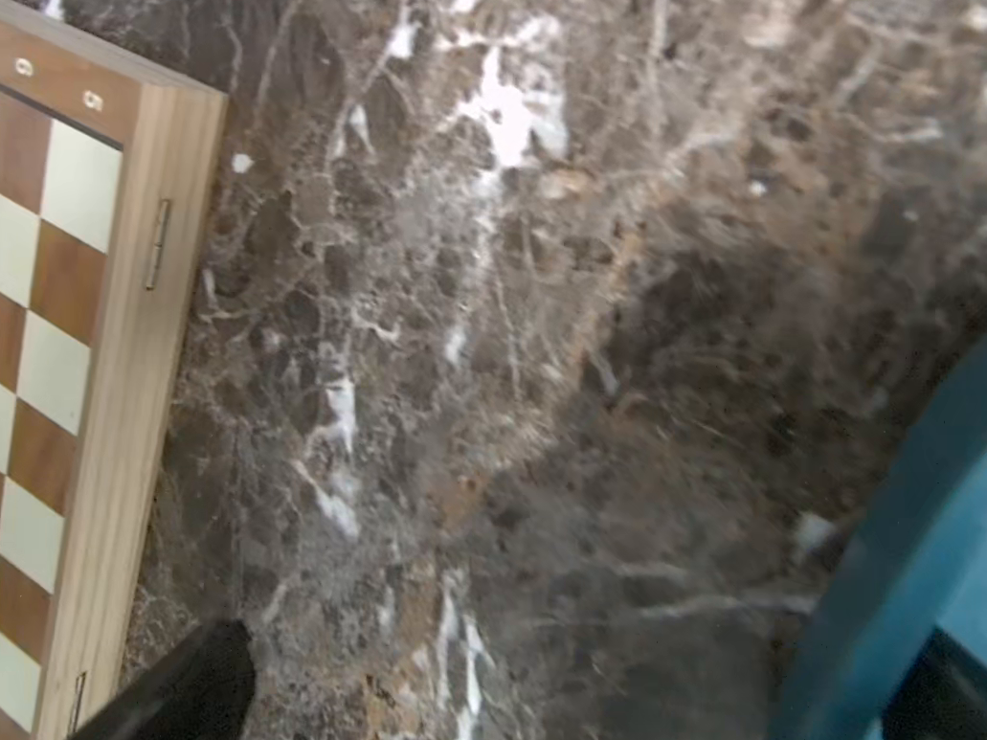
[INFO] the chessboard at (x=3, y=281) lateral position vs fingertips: 6 in to the left.
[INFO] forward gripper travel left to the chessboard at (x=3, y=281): 4 in.
